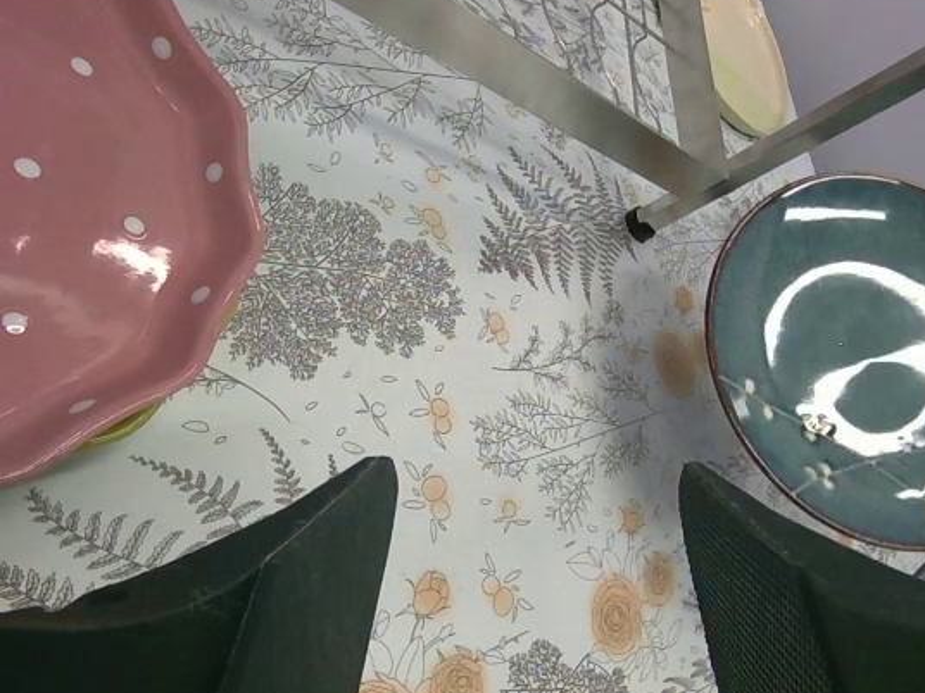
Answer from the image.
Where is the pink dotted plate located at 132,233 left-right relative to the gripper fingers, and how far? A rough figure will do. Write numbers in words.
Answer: left: five inches
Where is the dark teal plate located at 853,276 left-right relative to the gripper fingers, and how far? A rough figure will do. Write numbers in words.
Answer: right: seven inches
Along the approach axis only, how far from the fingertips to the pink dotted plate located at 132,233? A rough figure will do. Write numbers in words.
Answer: three inches
